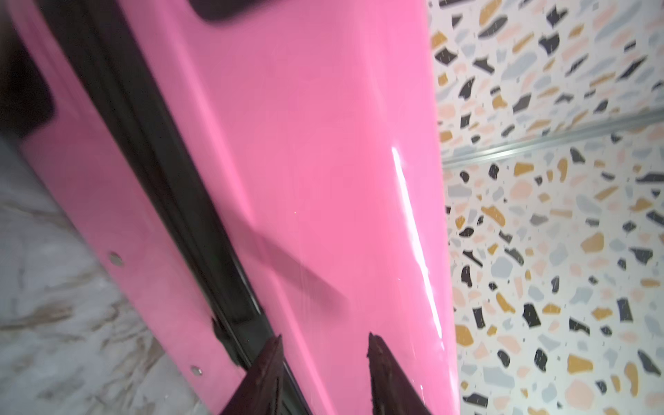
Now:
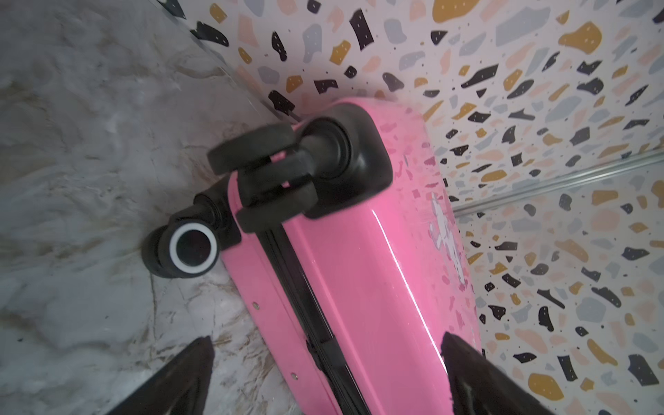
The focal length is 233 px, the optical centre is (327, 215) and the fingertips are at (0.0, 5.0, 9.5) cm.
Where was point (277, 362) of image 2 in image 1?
[168, 351]
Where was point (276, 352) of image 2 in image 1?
[163, 338]
